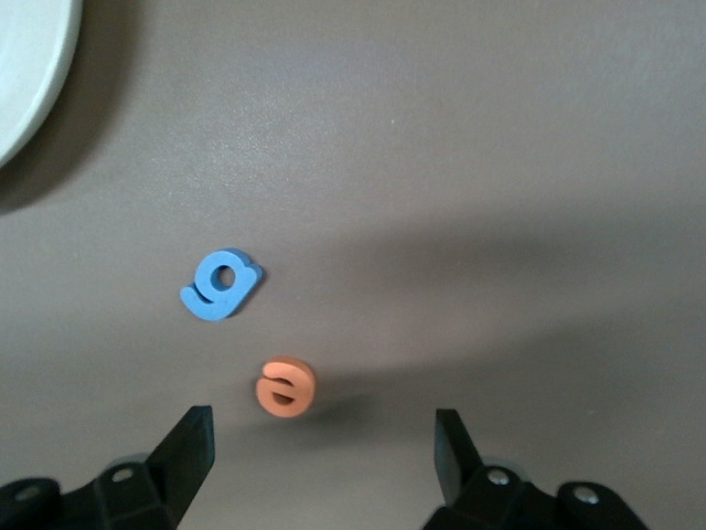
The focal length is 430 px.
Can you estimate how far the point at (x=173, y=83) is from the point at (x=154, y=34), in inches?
around 0.8 in
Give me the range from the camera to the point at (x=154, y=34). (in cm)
around 17.9 cm
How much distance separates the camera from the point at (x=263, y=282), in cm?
around 19.2 cm
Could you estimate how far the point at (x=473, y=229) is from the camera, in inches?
around 7.3 in
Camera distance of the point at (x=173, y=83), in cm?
around 18.2 cm
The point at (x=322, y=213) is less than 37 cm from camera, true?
yes
